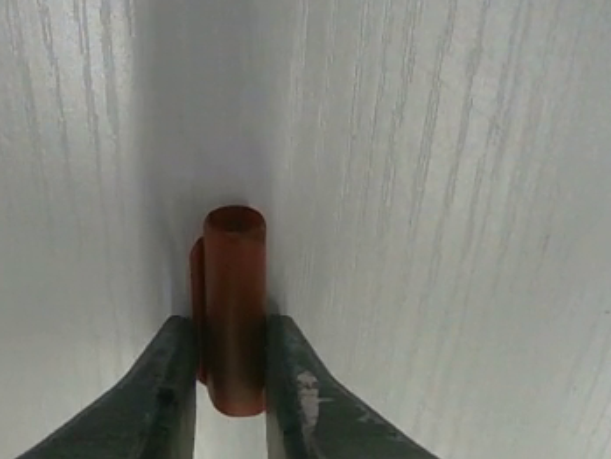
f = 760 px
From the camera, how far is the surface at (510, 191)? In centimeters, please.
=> The camera is 13.5cm from the surface at (510, 191).
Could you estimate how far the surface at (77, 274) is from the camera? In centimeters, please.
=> Looks like 13.9cm.
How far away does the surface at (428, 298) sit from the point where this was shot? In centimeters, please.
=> The surface at (428, 298) sits about 14.6cm away.
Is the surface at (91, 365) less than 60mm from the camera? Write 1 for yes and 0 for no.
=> 0
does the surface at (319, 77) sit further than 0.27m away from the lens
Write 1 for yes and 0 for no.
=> 0
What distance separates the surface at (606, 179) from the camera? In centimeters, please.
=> Maybe 13.5cm.
